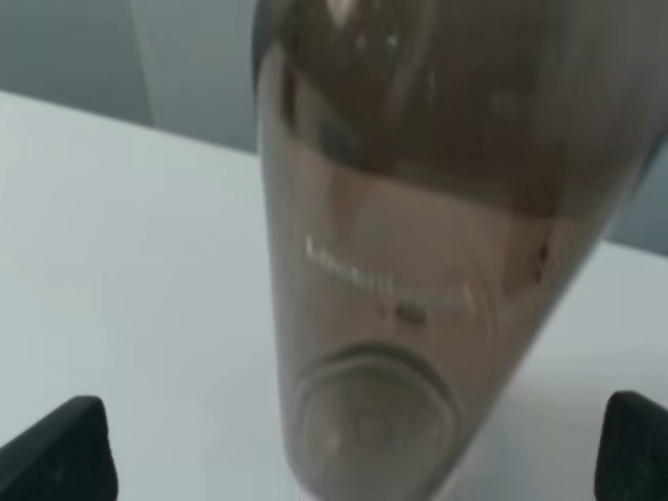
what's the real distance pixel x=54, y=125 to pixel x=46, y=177 0.035 m
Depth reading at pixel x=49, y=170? 0.301 m
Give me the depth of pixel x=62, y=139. 0.313 m
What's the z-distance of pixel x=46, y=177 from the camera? 0.298 m
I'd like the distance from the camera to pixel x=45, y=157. 0.306 m
